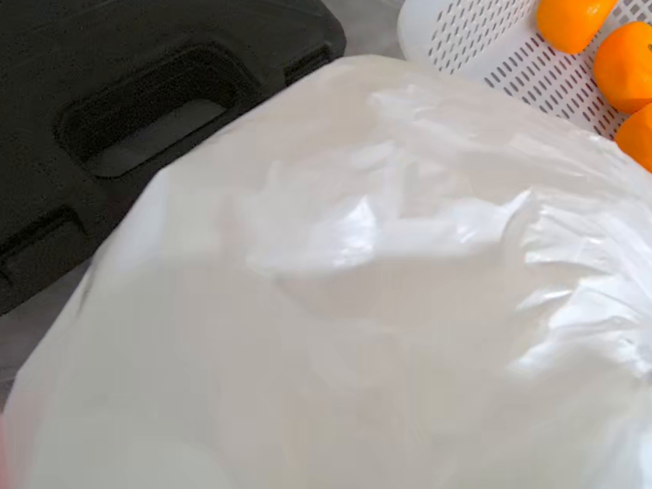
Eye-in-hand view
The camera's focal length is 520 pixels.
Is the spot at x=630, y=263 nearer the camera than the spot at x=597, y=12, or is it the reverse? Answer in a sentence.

Checking the spot at x=630, y=263 against the spot at x=597, y=12, the one with less depth is the spot at x=630, y=263.

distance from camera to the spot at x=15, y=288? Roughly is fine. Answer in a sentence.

Looking through the camera, the spot at x=15, y=288 is about 28 cm away.

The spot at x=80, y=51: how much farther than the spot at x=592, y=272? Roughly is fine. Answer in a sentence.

The depth of the spot at x=80, y=51 exceeds that of the spot at x=592, y=272 by 18 cm.

